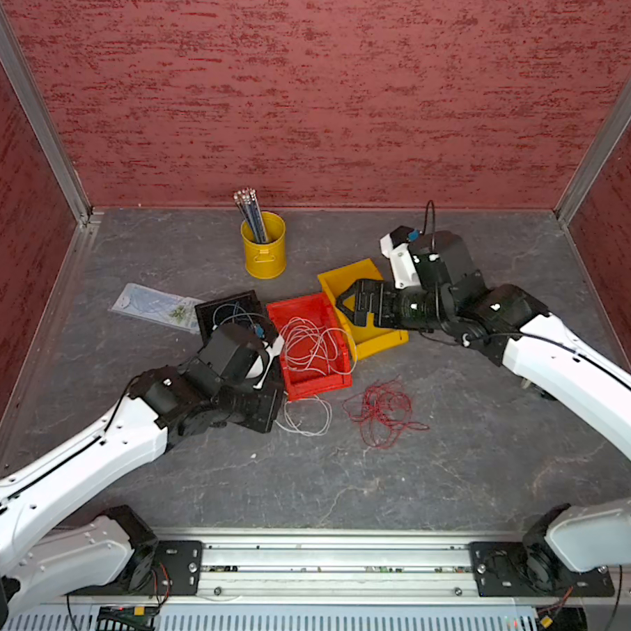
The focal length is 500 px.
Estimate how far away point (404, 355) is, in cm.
98.9
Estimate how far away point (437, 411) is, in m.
0.919
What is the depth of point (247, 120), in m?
1.075
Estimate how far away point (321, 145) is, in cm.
111.8
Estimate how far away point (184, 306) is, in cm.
104.3
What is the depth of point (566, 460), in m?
0.864
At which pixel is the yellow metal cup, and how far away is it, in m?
(262, 262), 1.061 m
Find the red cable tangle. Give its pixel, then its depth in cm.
(380, 412), 92.0 cm
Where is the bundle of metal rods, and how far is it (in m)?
(246, 198), 1.008 m
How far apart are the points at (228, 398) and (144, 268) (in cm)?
56.6
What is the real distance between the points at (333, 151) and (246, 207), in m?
0.252
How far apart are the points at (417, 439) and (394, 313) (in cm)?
31.9
